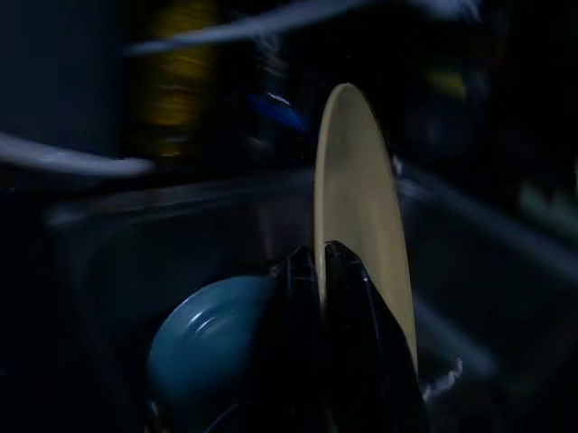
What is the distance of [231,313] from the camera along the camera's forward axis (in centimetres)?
42.5

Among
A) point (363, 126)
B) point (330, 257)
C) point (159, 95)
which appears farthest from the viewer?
point (159, 95)

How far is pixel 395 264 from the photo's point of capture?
23.0 centimetres

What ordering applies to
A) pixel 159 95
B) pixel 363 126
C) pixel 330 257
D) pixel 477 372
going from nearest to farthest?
pixel 330 257 → pixel 363 126 → pixel 159 95 → pixel 477 372

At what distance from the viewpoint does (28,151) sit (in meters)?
0.263

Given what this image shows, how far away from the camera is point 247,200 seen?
46.0cm

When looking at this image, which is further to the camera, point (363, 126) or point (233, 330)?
point (233, 330)

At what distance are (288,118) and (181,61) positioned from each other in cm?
13.4

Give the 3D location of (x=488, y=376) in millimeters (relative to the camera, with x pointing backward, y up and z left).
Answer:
(-492, -223, -266)

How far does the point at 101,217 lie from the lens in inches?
13.32

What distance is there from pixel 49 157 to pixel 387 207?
0.800 ft

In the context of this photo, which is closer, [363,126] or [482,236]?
[363,126]

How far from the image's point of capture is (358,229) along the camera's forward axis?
211 mm

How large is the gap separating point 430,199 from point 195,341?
40.6 cm

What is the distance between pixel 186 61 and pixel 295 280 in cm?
37.1

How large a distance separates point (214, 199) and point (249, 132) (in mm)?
116

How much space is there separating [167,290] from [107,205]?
0.123m

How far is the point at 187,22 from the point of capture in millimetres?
374

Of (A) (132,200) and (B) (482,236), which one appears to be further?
(B) (482,236)

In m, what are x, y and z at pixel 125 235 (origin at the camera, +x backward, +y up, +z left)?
(-0.352, -0.023, 0.159)

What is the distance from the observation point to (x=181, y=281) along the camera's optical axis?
428 millimetres

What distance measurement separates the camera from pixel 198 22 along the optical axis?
1.245 ft

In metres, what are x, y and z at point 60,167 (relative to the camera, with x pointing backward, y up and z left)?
(-0.278, 0.034, 0.175)
